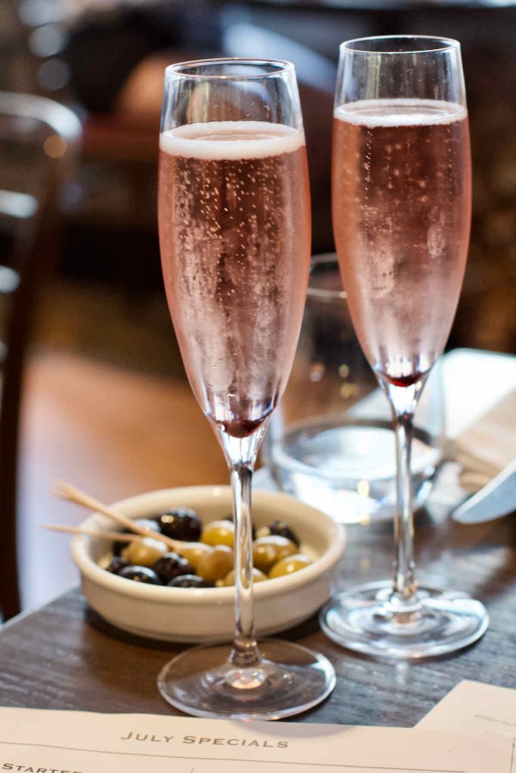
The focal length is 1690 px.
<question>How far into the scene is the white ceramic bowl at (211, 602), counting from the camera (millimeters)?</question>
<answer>610 mm</answer>
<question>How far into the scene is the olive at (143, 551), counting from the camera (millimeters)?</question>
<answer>648 mm</answer>
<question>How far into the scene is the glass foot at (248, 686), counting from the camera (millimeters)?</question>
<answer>591 mm</answer>
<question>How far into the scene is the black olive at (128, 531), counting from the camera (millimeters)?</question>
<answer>675 mm</answer>
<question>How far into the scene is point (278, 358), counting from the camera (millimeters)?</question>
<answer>564 mm</answer>
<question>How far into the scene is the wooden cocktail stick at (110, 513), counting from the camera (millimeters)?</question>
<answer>657 mm</answer>
